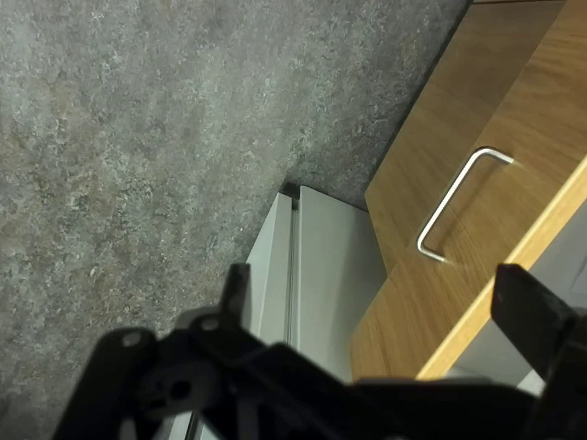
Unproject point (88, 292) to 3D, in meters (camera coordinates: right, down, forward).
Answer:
(-0.642, 0.227, 1.390)

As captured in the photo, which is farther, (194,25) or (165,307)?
(165,307)

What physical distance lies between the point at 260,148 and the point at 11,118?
0.662 m

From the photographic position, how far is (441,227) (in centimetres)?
43.2

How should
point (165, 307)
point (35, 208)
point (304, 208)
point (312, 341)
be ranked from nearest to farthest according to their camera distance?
point (312, 341)
point (304, 208)
point (35, 208)
point (165, 307)

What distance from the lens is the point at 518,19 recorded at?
0.670 metres

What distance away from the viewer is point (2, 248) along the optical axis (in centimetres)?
133.4

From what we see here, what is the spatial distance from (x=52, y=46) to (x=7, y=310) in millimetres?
862

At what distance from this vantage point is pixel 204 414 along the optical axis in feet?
0.375

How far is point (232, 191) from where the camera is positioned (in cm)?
123.2

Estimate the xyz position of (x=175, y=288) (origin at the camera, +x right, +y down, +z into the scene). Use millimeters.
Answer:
(-364, 210, 1371)

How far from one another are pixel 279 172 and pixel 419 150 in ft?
1.458

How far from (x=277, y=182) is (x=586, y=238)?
2.780ft

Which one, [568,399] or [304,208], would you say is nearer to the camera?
[568,399]

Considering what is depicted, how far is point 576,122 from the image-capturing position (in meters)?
0.311

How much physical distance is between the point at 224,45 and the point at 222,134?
8.53 inches

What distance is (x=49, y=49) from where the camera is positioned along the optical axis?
1096mm

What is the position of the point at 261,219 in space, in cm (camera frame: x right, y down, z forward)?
(-9.1, -0.1, 126.4)

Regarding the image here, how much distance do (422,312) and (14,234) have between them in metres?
1.311

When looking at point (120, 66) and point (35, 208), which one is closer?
point (120, 66)

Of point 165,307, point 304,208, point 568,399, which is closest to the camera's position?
point 568,399

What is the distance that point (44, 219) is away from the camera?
50.70 inches

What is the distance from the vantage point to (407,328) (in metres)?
0.418
